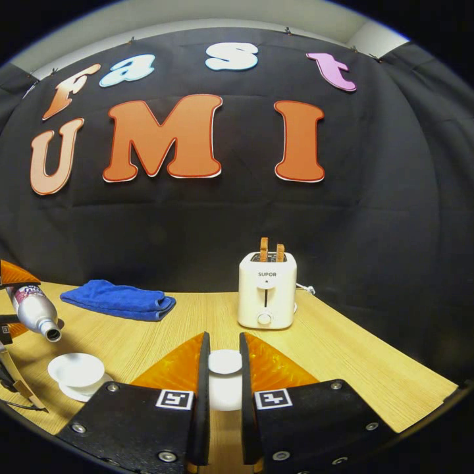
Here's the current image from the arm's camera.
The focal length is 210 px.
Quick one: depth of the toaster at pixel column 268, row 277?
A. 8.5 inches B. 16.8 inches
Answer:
B.
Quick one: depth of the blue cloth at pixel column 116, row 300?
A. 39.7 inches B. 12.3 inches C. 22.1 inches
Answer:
C.
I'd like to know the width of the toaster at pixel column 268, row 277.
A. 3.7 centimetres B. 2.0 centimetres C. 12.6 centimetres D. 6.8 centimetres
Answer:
C.
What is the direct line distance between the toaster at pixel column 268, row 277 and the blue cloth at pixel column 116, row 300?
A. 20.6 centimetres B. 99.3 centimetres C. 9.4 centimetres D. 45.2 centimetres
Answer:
D.
